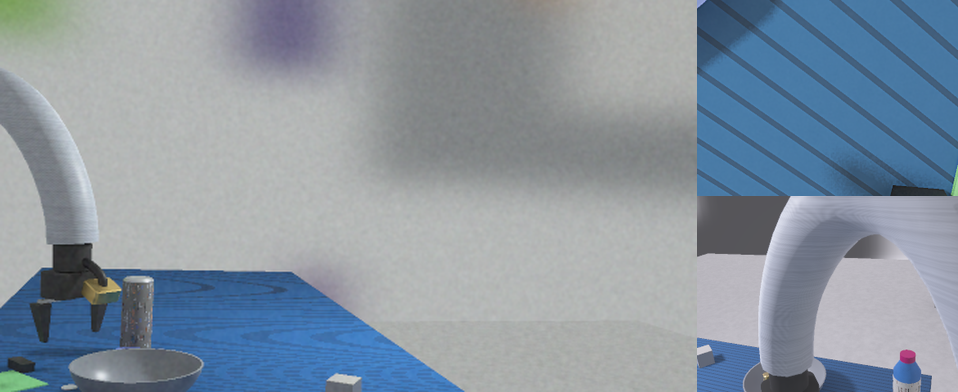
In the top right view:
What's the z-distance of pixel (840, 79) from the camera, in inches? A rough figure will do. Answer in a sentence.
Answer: Pixel (840, 79) sits 5 inches from the camera.
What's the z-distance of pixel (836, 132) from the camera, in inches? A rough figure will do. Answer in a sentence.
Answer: Pixel (836, 132) sits 6 inches from the camera.
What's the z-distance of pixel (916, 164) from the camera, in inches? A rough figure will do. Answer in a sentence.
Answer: Pixel (916, 164) sits 6 inches from the camera.
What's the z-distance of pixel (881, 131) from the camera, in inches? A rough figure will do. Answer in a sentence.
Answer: Pixel (881, 131) sits 6 inches from the camera.
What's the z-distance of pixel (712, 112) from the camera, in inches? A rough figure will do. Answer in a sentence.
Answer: Pixel (712, 112) sits 5 inches from the camera.
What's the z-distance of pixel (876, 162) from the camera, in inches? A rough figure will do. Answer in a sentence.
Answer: Pixel (876, 162) sits 6 inches from the camera.
